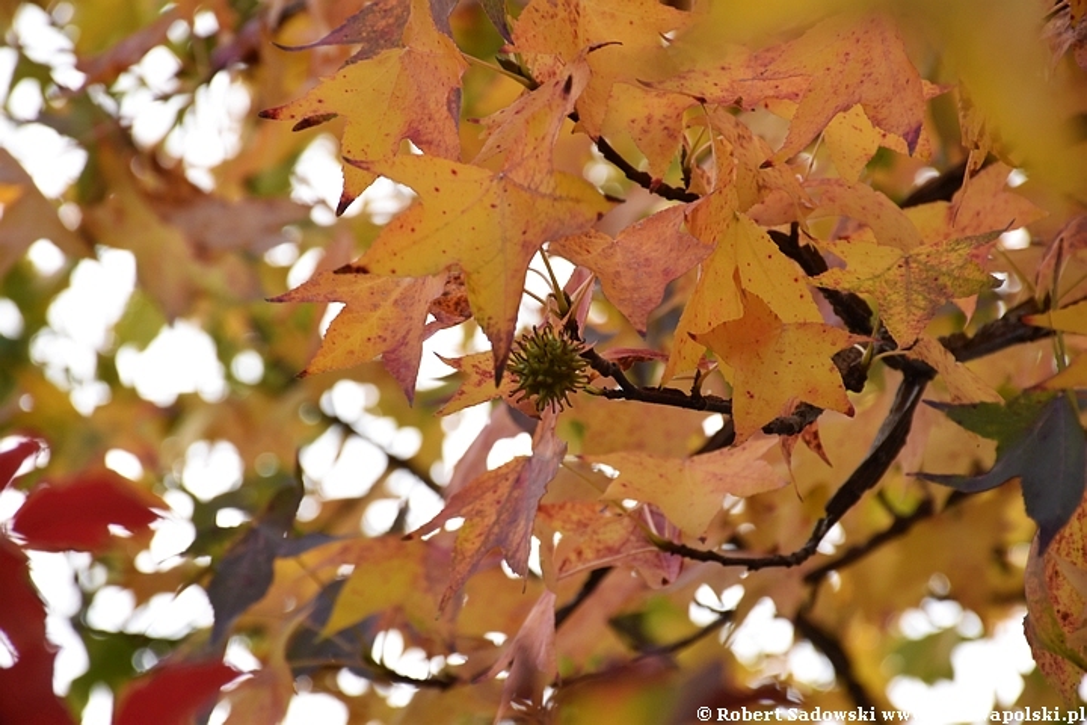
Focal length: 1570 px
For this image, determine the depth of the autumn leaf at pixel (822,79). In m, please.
0.572 meters
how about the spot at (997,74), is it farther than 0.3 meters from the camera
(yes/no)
yes
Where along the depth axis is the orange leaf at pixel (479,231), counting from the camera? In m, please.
0.557 meters
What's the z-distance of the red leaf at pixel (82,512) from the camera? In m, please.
0.704 meters
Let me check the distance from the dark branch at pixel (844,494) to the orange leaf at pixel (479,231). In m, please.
0.238 meters
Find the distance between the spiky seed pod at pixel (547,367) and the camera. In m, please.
0.625 meters
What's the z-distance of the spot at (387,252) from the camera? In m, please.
0.548 meters
